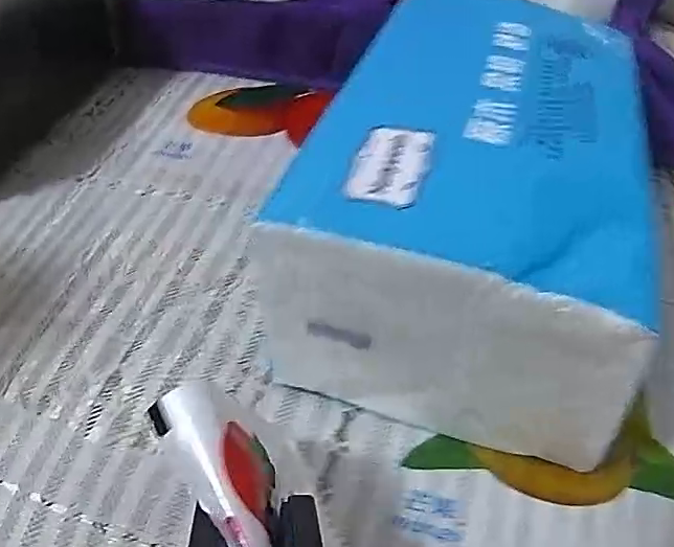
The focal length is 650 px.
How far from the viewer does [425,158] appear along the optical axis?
0.140 metres

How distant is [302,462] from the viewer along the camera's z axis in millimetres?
147

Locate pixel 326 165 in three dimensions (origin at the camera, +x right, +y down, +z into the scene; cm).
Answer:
(-0.2, -2.4, 14.1)

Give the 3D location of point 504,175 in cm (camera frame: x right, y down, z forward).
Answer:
(3.7, -2.2, 13.7)

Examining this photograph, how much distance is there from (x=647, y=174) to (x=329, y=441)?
0.104 metres

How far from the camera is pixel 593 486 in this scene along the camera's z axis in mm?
145

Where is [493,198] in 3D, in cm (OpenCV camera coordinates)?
(3.3, -1.6, 13.2)

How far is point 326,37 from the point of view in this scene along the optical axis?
262 mm

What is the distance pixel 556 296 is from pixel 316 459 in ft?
0.227

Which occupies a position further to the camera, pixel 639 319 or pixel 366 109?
pixel 366 109

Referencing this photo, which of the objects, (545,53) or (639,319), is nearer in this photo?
(639,319)

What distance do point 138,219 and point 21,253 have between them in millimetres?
43

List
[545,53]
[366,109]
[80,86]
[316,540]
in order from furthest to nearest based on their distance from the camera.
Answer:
[80,86], [545,53], [366,109], [316,540]

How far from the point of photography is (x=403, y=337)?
0.138 meters

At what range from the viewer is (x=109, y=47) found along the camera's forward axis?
0.929 ft

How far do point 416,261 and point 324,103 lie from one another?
0.166 meters

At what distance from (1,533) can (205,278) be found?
97 mm

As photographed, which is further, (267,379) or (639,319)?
(267,379)

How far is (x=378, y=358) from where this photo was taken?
14.5 cm

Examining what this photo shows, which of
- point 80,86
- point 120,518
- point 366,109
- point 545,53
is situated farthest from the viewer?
point 80,86

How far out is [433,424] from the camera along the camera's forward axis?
0.154 meters

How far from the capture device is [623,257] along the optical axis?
4.89 inches

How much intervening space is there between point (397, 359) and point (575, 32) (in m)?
0.132
